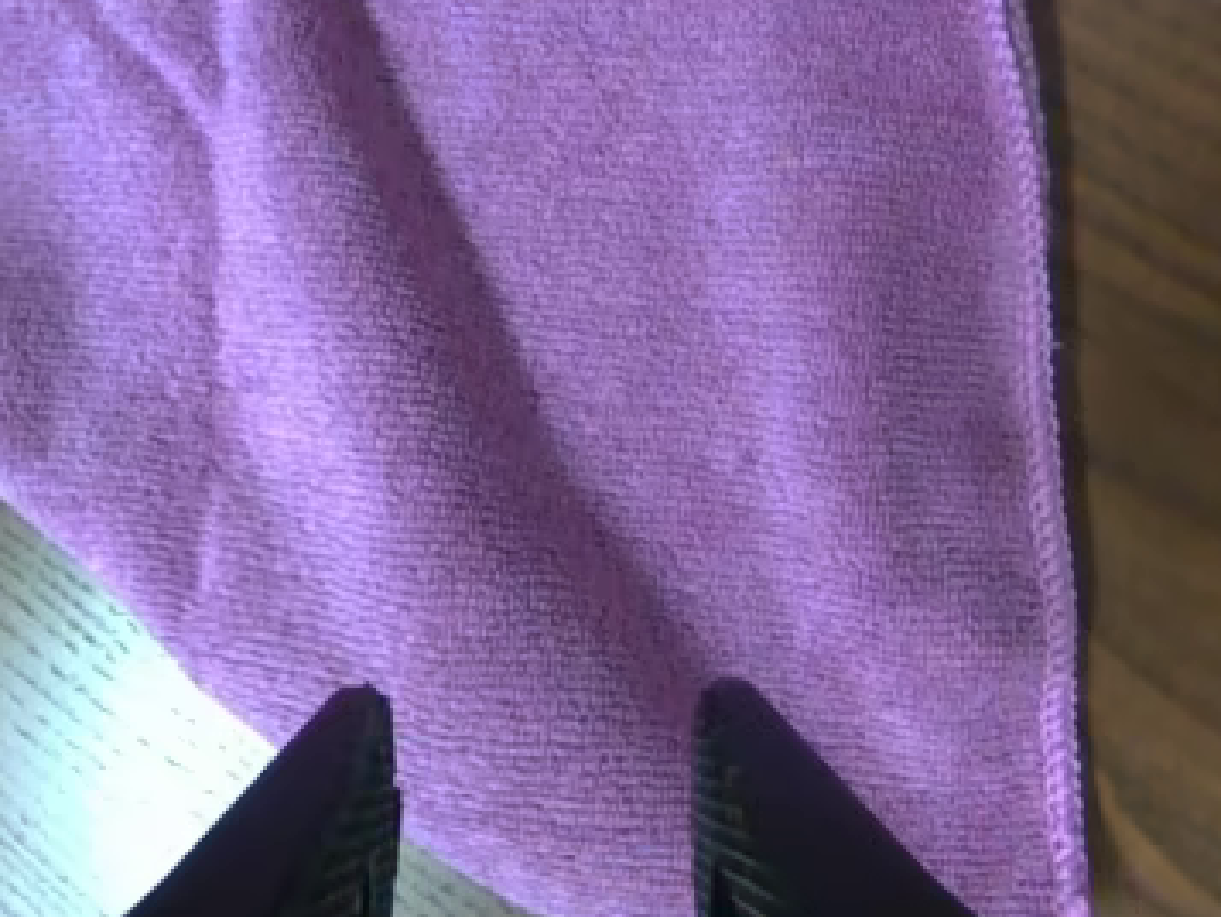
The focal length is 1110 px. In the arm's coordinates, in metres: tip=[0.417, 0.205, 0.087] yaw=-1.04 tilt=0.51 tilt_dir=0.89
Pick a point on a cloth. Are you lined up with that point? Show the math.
Cloth: at (353, 138)
Where the gripper would land: (636, 598)
Offset right in the picture: about -0.049 m
Offset up in the picture: about 0.078 m
Picture right, in the arm's axes = (cos(yaw), sin(yaw)) = (cos(-1.04), sin(-1.04)) = (0.506, -0.862)
Picture up, in the arm's axes = (-sin(yaw), cos(yaw)) = (0.862, 0.506)
Move = offset right * picture right + offset up * picture up = -0.049 * (0.506, -0.862) + 0.078 * (0.862, 0.506) = (0.042, 0.082) m
Goal = tip + move = (0.417, 0.205) + (0.042, 0.082) = (0.459, 0.287) m
Distance to move = sqrt(0.042^2 + 0.082^2) = 0.092 m
Lined up (within 0.02 m)? 0.092 >= 0.02, so no
